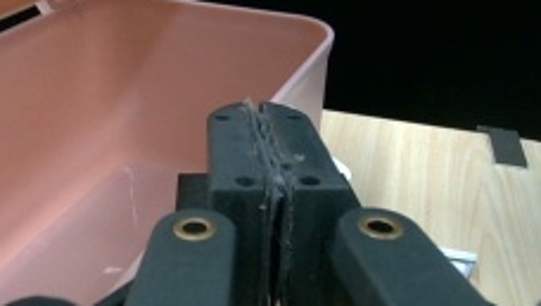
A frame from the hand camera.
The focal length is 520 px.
Question: Is the camera more than 0.51 m away from the spot at (x=88, y=290)?
A: Yes
B: No
Answer: B

Question: What is the true 3D distance from the spot at (x=231, y=32) to the spot at (x=115, y=84)?
A: 0.058 m
B: 0.098 m
C: 0.165 m
D: 0.035 m
Answer: B

Question: Estimate the distance between the camera and the spot at (x=5, y=136).
A: 2.696 m
B: 0.575 m
C: 1.245 m
D: 0.266 m
Answer: D

Question: Estimate how far the spot at (x=88, y=290) lies from the spot at (x=357, y=243) in the physical scene.
A: 0.118 m
B: 0.245 m
Answer: B

Question: The spot at (x=478, y=46): less than 0.39 m from camera?
A: No
B: Yes
Answer: A

Question: How far away from the viewer does the spot at (x=115, y=84) sit?
A: 0.337 m
B: 0.614 m
Answer: A

Question: Would you say the spot at (x=454, y=226) lies more than 0.2 m from where the camera is?
A: No
B: Yes
Answer: B

Question: How far from the camera would you say the spot at (x=357, y=243) is?
A: 0.102 m
B: 0.069 m
C: 0.046 m
Answer: B

